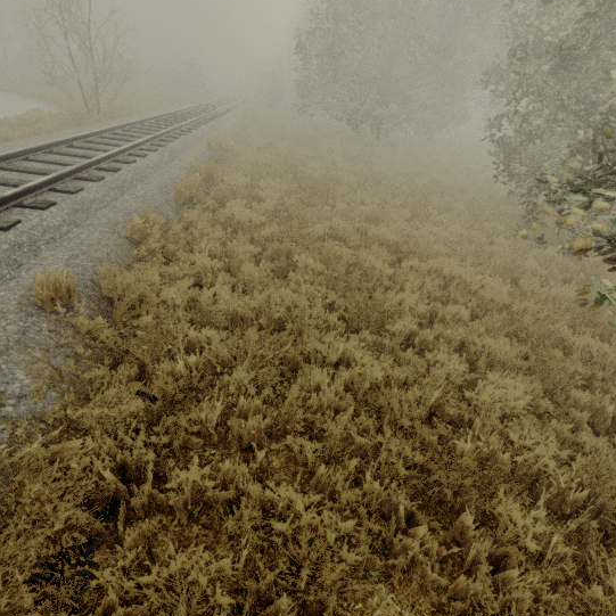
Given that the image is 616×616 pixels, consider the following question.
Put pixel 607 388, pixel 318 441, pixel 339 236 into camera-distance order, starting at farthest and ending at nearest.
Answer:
pixel 339 236
pixel 607 388
pixel 318 441

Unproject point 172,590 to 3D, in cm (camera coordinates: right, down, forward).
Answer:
(-93, 194, 249)

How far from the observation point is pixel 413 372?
4394mm

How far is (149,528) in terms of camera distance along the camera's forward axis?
273cm

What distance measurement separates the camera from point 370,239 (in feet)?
23.9

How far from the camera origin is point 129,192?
790cm

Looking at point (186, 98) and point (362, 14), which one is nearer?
point (362, 14)

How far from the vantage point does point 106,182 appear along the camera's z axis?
7807 mm

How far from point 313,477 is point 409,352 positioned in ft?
8.03

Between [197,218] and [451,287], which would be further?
[197,218]

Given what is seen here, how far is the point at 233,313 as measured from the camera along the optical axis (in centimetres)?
501

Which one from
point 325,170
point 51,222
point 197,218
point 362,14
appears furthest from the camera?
point 362,14

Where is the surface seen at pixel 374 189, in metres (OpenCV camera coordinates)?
(2.15, -3.84, 11.83)

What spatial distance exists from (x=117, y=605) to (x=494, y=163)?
45.4 ft

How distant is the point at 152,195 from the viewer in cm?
800

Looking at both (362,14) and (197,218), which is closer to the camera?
(197,218)

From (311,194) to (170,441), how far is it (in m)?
8.48

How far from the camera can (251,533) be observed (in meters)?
2.49

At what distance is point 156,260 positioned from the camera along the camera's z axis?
18.9ft

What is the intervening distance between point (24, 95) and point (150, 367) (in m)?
29.0

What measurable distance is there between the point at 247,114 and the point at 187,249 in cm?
2176

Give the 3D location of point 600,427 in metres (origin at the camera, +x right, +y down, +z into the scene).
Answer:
(3.55, 1.45, 4.40)
